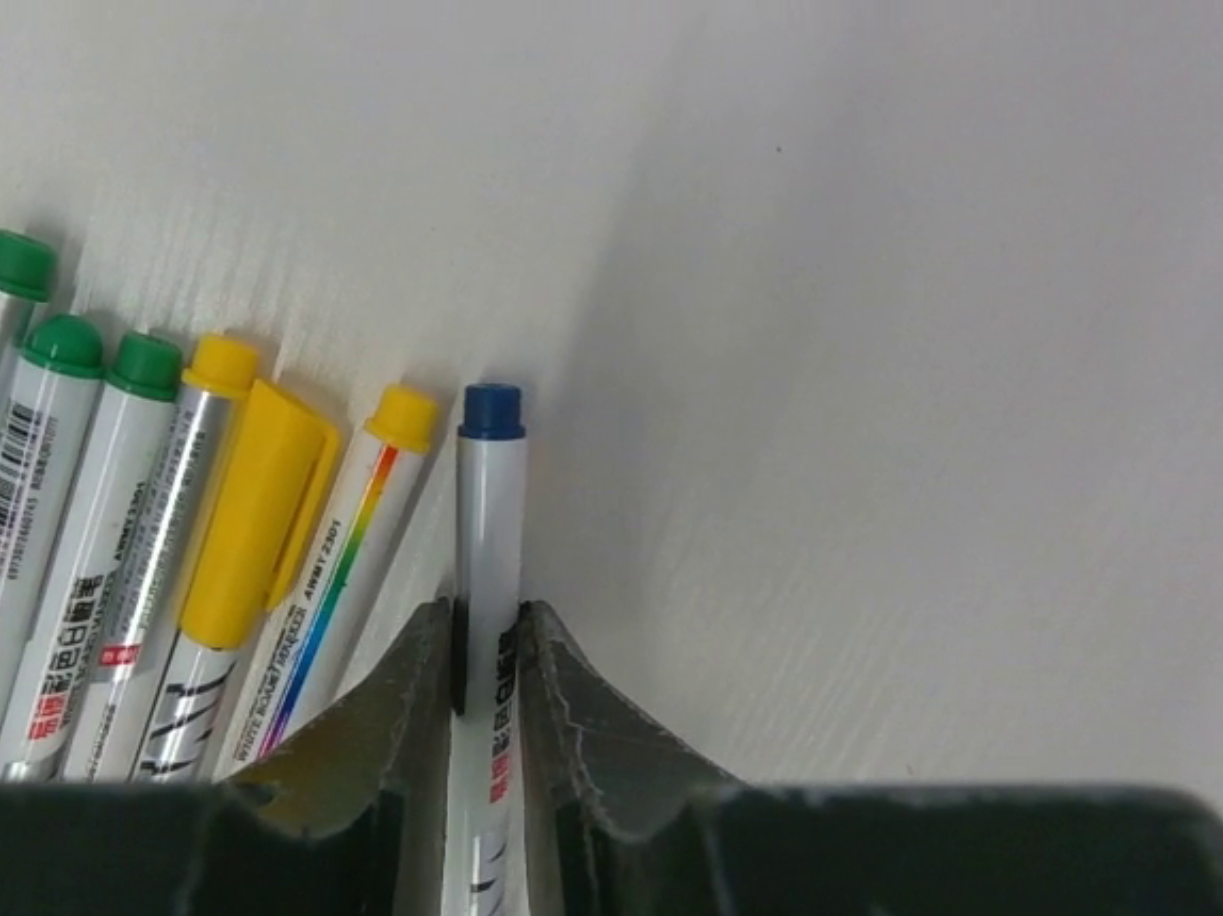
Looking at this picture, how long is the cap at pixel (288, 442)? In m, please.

0.04 metres

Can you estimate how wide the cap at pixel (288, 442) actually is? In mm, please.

14 millimetres

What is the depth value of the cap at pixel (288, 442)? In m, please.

0.14 metres

